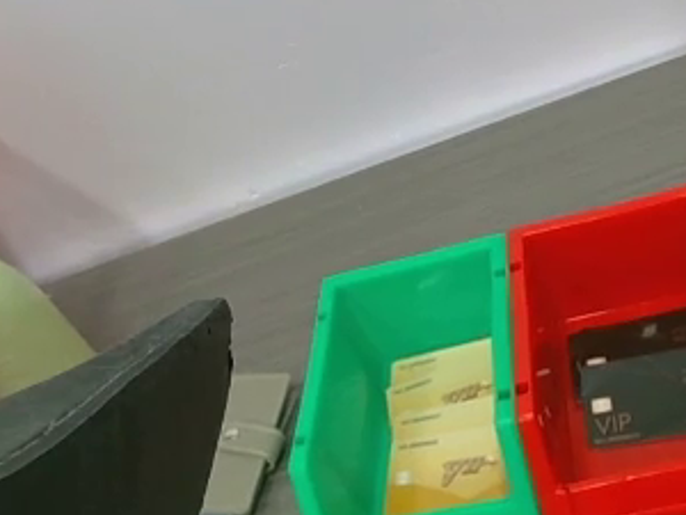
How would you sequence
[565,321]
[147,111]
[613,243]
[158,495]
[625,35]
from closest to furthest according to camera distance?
[158,495] < [613,243] < [565,321] < [625,35] < [147,111]

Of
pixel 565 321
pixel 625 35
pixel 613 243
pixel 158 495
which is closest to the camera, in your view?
pixel 158 495

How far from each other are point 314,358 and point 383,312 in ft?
0.221

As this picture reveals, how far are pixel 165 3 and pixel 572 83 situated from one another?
34.8cm

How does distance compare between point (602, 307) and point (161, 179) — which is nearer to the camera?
point (602, 307)

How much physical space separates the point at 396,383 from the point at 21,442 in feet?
1.612

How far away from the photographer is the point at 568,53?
0.758 m

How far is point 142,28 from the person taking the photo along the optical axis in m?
0.755

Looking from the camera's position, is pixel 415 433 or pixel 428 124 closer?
pixel 415 433

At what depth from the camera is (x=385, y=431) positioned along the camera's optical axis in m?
0.553

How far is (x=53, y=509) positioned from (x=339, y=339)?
0.449m

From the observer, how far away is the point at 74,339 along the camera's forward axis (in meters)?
0.690

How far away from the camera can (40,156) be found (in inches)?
32.92

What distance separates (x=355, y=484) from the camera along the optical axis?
1.646 ft

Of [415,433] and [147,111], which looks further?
[147,111]

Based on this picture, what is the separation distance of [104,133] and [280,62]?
17.2 cm

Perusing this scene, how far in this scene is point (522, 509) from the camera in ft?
1.407

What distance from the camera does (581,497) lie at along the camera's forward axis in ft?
1.379

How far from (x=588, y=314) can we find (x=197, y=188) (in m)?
0.431

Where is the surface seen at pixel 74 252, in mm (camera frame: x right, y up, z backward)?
(-255, 5, -906)

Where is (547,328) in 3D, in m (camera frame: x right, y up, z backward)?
(0.117, -0.041, -0.504)

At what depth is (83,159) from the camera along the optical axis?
83.6 cm

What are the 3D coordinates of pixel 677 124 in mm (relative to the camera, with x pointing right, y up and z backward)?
(258, 102, -661)
